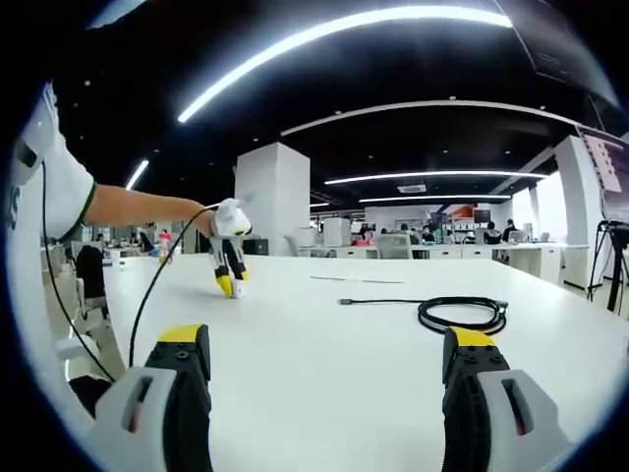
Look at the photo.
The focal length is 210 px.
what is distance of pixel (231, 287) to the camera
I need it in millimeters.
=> About 399 mm
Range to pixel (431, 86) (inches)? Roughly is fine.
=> About 74 in
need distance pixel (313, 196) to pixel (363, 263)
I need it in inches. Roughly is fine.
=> About 205 in
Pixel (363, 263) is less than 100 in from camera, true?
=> Yes
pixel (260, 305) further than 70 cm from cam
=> No
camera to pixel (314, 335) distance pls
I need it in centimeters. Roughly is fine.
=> About 25 cm
